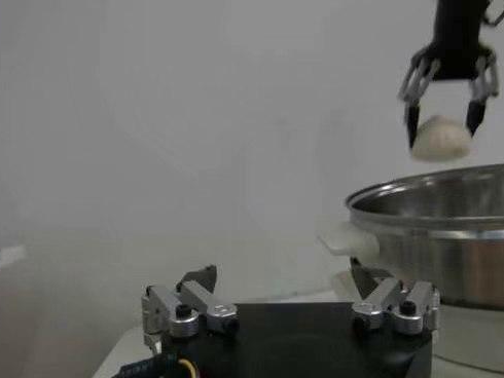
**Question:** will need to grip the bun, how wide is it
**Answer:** approximately 2.6 inches

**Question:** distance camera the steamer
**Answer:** approximately 10.0 inches

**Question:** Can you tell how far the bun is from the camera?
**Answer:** approximately 16.6 inches

